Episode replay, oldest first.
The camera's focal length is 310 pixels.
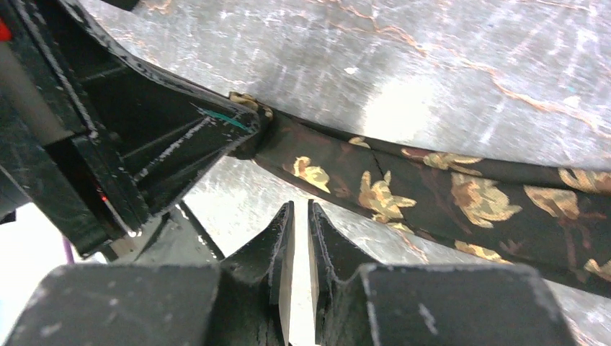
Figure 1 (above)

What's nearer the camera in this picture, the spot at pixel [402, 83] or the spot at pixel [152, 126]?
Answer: the spot at pixel [152, 126]
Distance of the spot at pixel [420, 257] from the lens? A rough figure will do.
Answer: 171 millimeters
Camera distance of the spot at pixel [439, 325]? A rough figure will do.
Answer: 30 millimeters
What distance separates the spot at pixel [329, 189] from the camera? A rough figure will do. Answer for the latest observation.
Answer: 180 millimeters
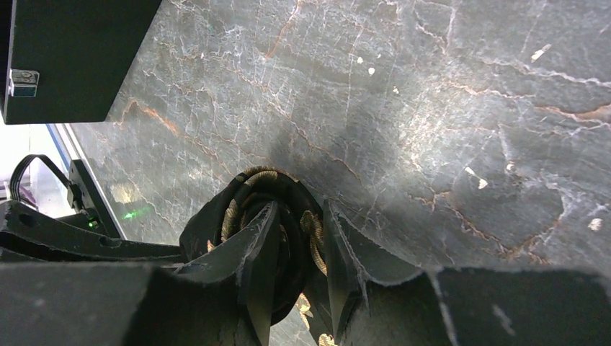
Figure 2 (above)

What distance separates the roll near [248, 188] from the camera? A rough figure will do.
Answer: 152 millimeters
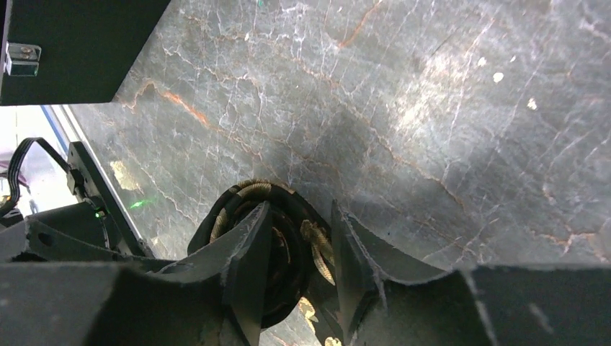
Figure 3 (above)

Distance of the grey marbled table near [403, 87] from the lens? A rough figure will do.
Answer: 122 millimeters
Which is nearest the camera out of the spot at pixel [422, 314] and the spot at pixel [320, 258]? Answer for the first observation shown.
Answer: the spot at pixel [422, 314]
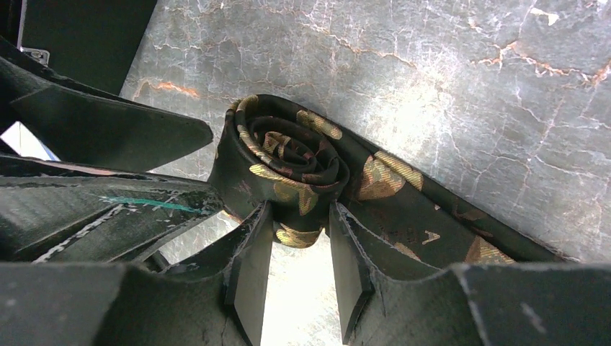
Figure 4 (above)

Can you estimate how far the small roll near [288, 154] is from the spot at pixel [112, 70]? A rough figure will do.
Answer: 219 millimeters
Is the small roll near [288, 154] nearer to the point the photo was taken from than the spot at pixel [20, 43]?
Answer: yes
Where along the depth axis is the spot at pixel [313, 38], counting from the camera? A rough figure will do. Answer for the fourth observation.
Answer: 166 millimeters
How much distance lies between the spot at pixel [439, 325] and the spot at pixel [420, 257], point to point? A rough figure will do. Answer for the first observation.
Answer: 153 millimeters
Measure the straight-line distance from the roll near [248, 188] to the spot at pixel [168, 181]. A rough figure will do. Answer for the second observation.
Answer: 133 millimeters
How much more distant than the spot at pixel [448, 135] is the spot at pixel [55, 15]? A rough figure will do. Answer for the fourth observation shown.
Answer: 69 millimeters
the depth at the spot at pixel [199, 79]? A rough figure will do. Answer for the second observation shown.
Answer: 206 millimeters
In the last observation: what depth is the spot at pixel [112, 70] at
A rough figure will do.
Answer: 268 millimeters
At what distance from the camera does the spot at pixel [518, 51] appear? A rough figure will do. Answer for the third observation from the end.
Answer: 97 millimeters
